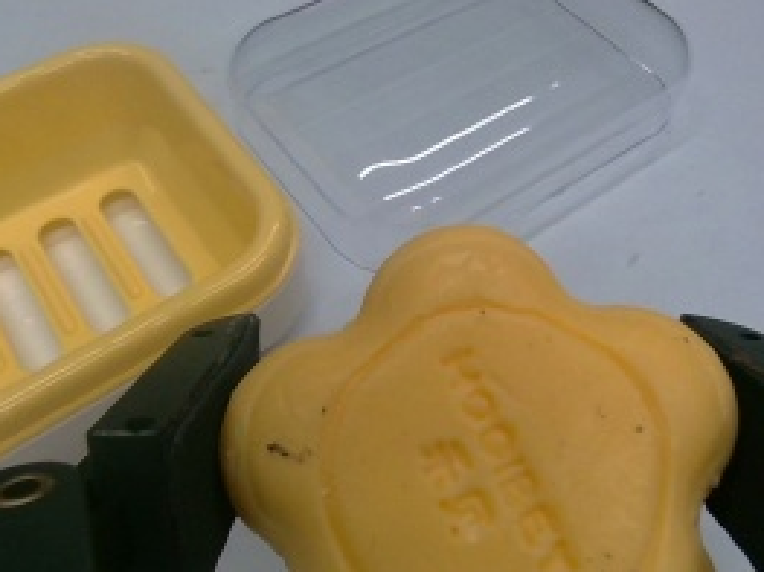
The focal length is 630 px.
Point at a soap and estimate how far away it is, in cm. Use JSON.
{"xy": [477, 442], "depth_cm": 6.6}
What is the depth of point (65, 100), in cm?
16.5
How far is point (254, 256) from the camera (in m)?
0.133
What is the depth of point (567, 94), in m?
0.214
